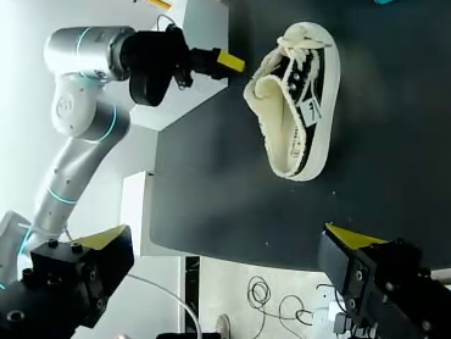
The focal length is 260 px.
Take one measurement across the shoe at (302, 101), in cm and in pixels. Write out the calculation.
Real size: about 13.6 cm
Opposite edges: (244, 92), (334, 106)
Apparent size = sqrt((334 - 244)^2 + (106 - 92)^2) = 91 px
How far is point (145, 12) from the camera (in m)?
1.886
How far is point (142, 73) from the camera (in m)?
0.335
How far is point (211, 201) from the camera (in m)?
0.549
